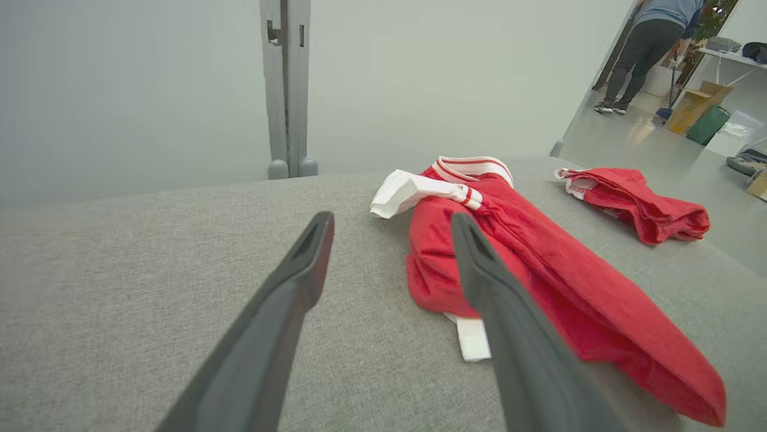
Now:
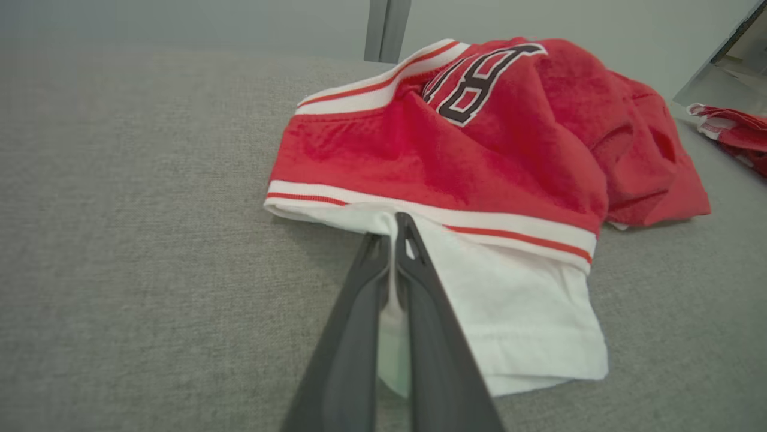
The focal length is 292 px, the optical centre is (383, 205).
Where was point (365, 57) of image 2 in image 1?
[273, 154]
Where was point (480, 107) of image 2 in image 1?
hidden
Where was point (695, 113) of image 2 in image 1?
[562, 176]
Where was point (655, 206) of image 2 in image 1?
hidden
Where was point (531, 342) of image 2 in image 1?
out of view
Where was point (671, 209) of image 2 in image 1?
hidden
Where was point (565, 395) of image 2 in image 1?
out of view
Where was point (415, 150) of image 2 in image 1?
hidden
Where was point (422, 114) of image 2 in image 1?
hidden
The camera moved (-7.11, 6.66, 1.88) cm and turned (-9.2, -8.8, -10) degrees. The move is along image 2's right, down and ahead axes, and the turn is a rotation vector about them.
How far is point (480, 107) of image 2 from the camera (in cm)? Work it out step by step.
Match in image 1: hidden, so can't triangulate
Depth ≈ 16.4 cm
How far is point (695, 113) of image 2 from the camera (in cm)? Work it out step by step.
Match in image 1: (562, 176)
Lens distortion: too large to triangulate
Depth ≈ 36.4 cm
